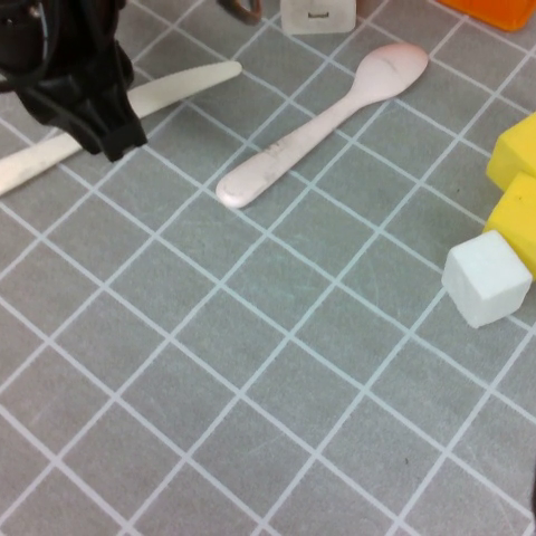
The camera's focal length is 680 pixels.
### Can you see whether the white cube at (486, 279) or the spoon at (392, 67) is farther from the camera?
The spoon

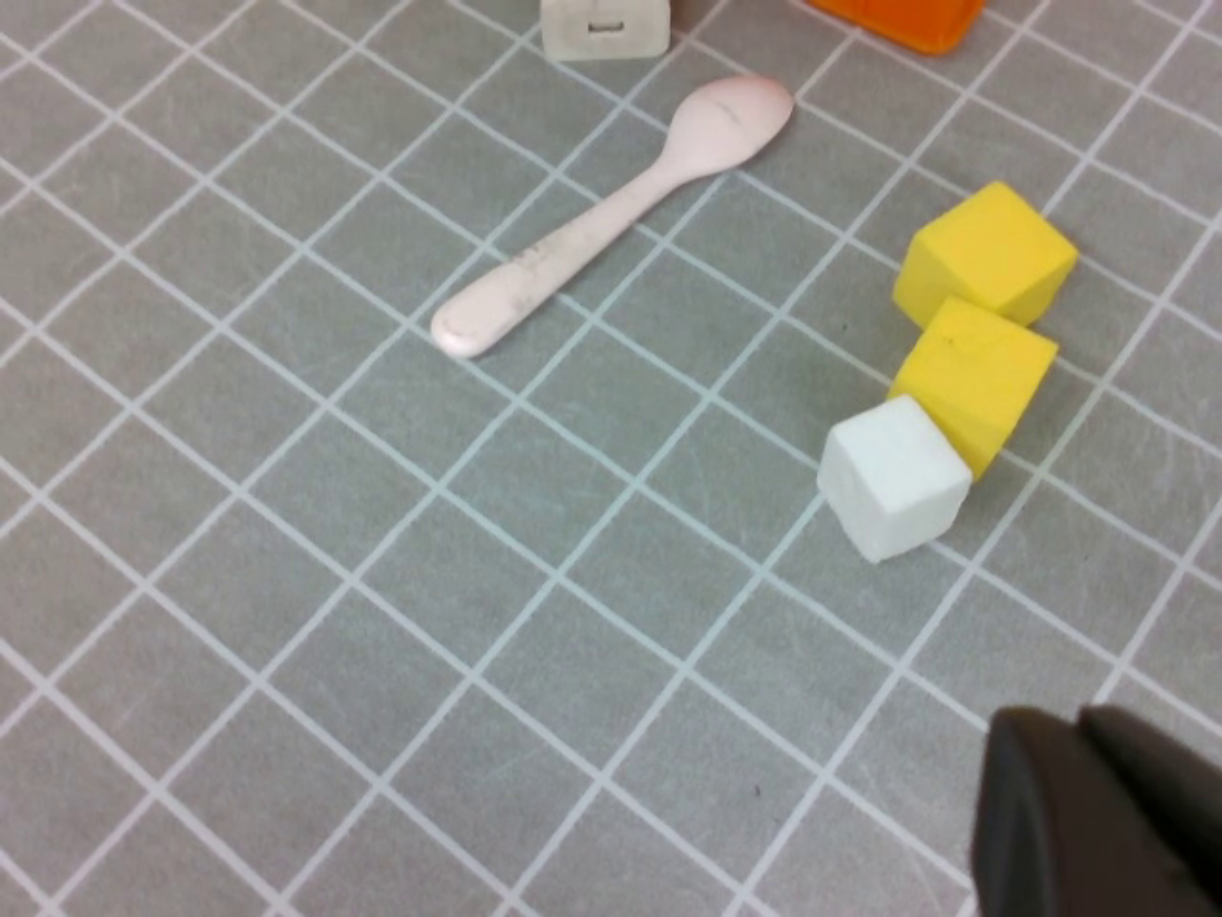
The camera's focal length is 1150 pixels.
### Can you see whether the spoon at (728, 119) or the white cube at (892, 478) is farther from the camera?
The spoon

